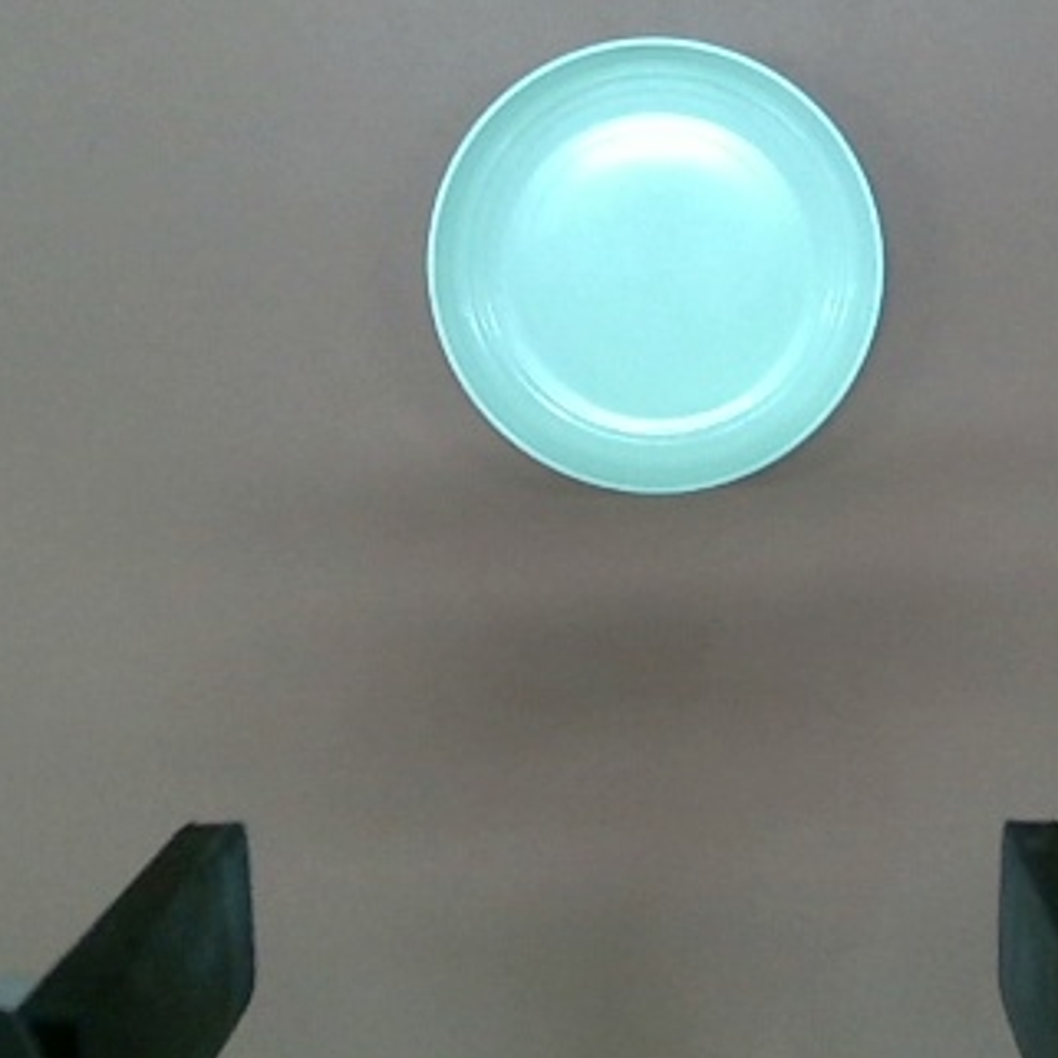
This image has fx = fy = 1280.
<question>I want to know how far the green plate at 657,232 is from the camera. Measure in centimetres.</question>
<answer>57.2</answer>
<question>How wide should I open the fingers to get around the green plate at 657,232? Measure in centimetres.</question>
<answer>19.5</answer>
